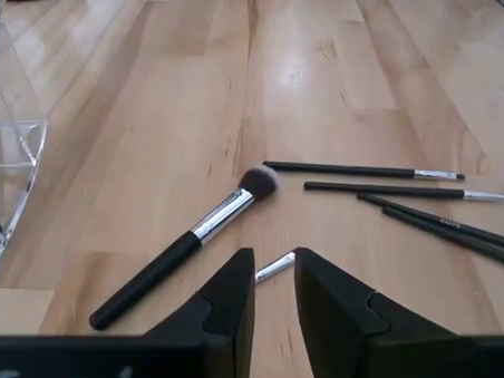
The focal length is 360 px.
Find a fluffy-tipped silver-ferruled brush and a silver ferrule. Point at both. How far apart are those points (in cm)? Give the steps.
Fluffy-tipped silver-ferruled brush: at (258, 183), depth: about 22.7 cm
Silver ferrule: at (241, 200), depth: about 22.1 cm
Gap across the image: about 1.5 cm
Depth gap = 22.7 - 22.1 = 0.6 cm
Distance = sqrt(gap across the image^2 + depth gap^2) = sqrt(1.5^2 + 0.6^2) = 1.6 cm
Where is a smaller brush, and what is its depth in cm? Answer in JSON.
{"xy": [312, 185], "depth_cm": 23.9}
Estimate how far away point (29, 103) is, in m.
0.303
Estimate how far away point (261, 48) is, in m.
0.376
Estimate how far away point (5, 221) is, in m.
0.218
